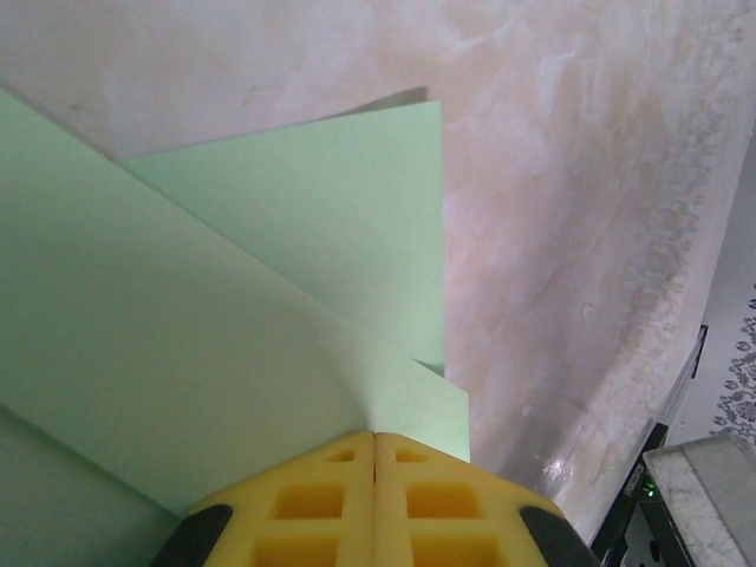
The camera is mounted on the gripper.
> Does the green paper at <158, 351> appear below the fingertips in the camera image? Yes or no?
No.
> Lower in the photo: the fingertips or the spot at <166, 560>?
The spot at <166, 560>.
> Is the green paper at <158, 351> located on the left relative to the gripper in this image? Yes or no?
Yes.
